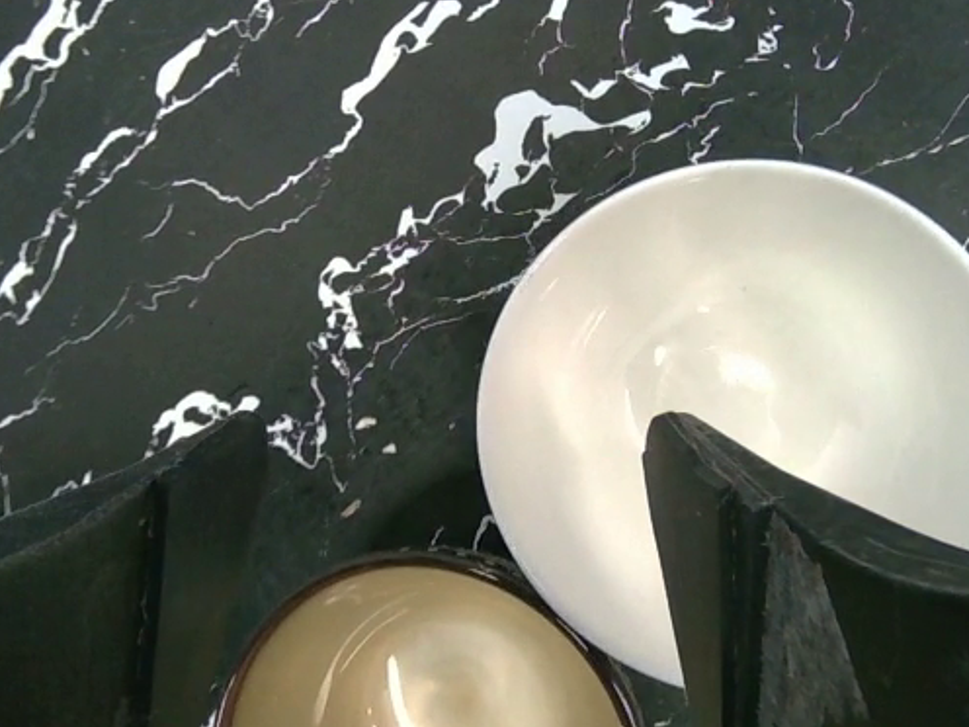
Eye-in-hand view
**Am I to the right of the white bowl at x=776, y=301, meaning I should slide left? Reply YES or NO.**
NO.

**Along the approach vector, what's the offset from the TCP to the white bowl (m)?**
0.040

